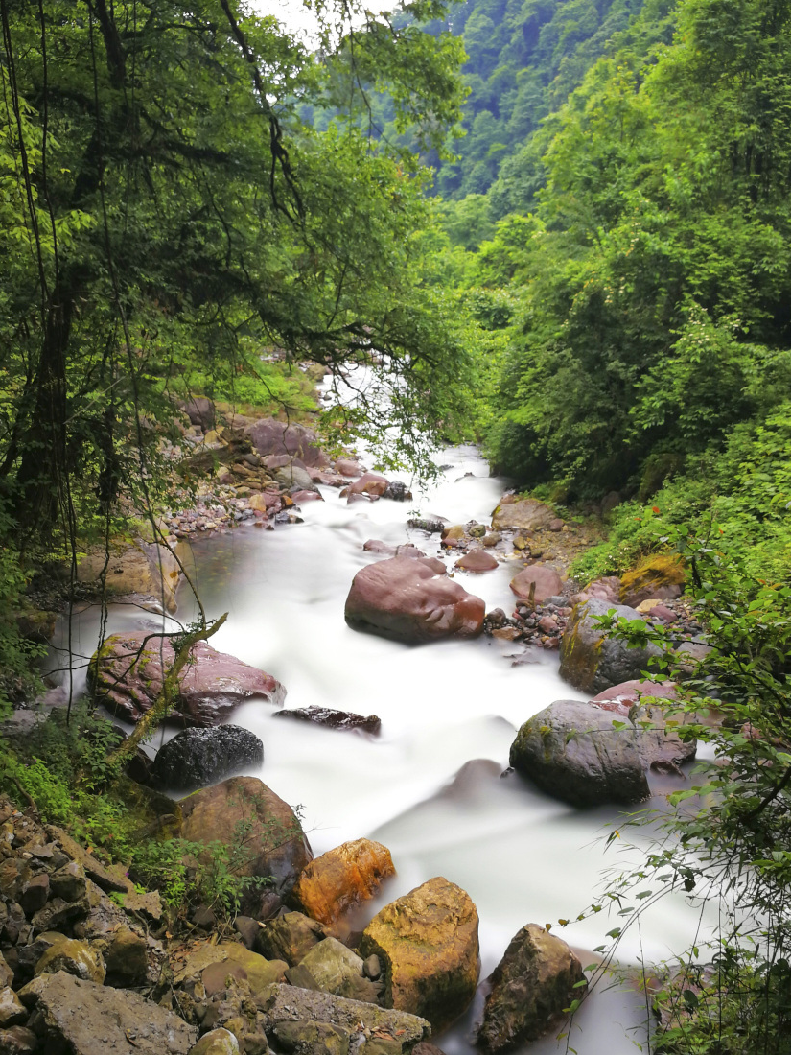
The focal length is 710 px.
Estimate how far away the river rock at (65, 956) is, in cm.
320.5
